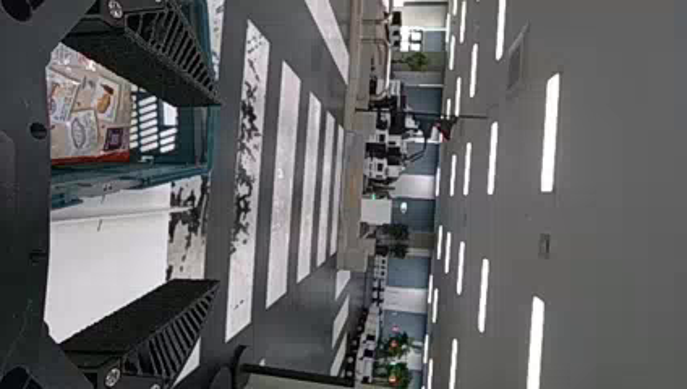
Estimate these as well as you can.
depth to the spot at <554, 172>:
3.64 m
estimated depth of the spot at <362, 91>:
7.27 m
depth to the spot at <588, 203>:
2.94 m
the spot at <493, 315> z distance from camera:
5.50 m
